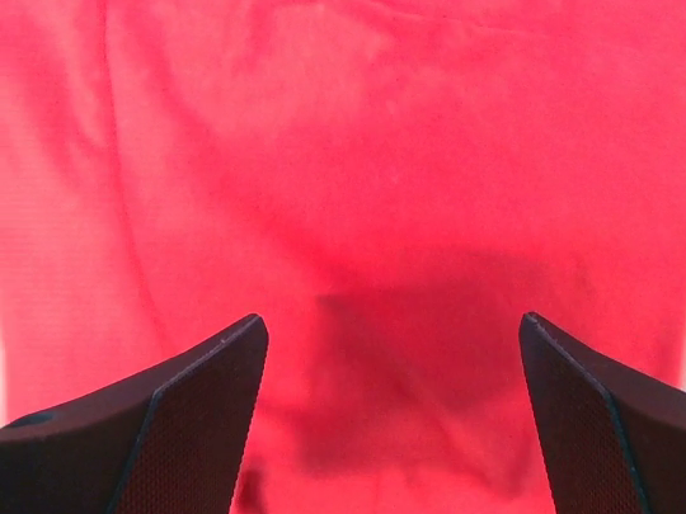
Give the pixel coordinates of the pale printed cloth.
No pale printed cloth in this image.
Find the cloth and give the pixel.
column 407, row 142
